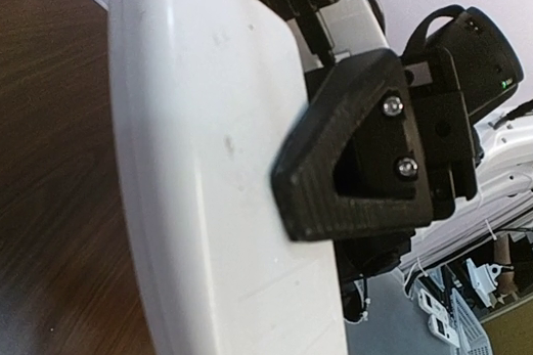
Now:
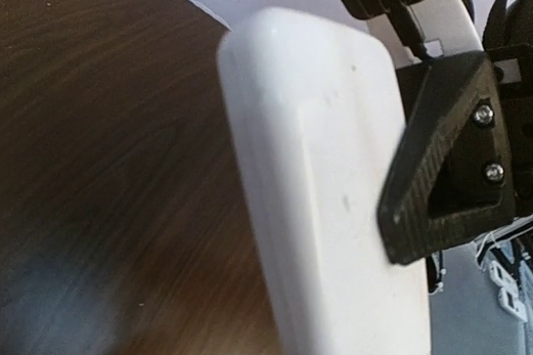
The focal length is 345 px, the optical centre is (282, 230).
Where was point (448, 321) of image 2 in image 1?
[374, 350]
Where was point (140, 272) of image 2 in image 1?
[52, 296]
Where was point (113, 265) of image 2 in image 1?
[25, 288]
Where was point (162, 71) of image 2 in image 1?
[89, 95]
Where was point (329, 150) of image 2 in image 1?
moved
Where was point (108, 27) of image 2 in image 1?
[43, 47]
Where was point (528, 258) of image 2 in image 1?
[459, 286]
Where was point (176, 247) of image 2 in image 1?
[89, 272]
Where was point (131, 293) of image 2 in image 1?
[42, 317]
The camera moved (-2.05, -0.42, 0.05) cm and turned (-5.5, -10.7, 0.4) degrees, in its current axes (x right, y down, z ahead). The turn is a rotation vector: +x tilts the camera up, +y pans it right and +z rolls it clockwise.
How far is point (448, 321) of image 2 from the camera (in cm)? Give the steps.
Match in image 1: (374, 350)
Lens distortion: too large to triangulate
Depth ≈ 47.7 cm
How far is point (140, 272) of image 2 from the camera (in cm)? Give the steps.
Match in image 1: (52, 296)
Lens distortion: too large to triangulate
Depth ≈ 25.9 cm
